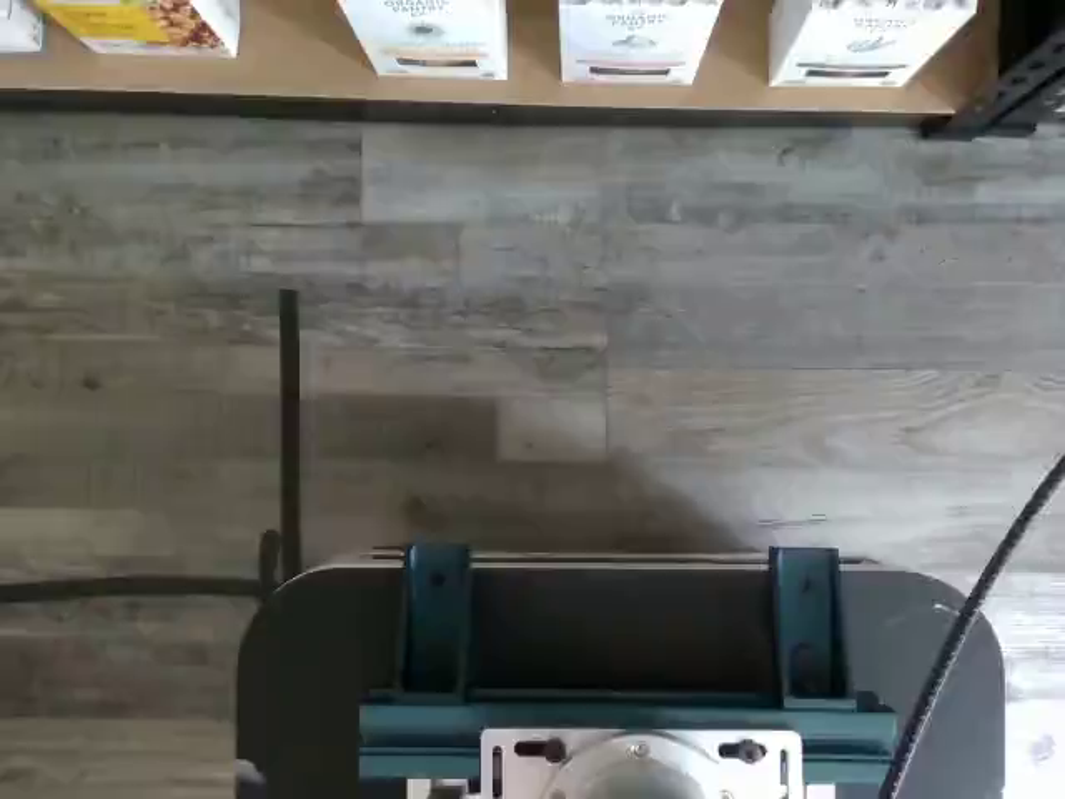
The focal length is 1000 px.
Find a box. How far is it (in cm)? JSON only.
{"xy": [826, 42], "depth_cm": 80.3}
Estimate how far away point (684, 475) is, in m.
0.990
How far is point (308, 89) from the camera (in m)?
0.932
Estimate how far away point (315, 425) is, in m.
1.001
